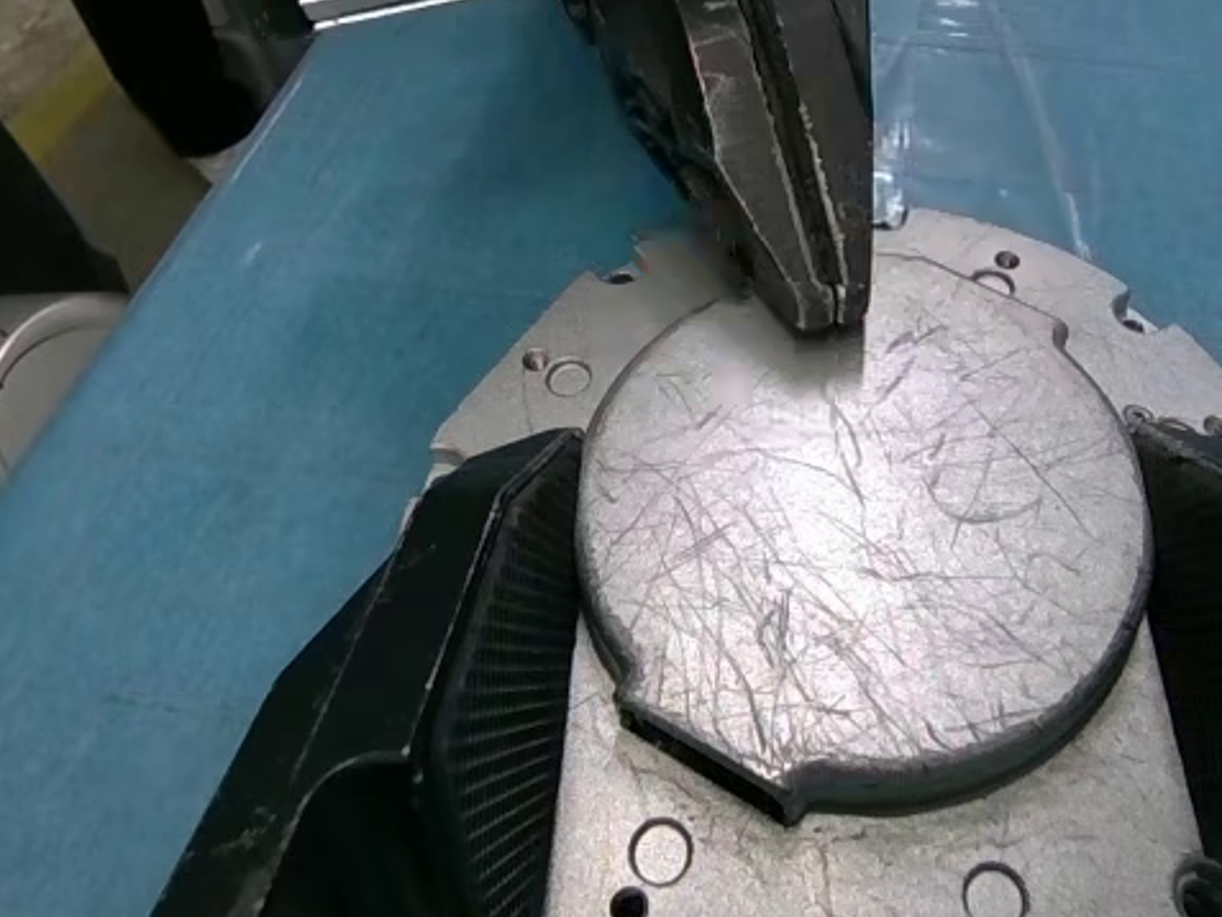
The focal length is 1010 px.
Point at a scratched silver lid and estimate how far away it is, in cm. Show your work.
Position in the image: (869, 549)
Endpoints: (591, 619), (1133, 465)
Apparent size = sqrt((1133 - 591)^2 + (619 - 465)^2) = 563 px
Actual size: about 5.0 cm
Depth = focal length * actual size / apparent size = 1010 * 5.0 / 563 = 9.0 cm
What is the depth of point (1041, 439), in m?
0.093
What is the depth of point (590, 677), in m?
0.086
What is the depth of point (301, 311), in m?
0.175
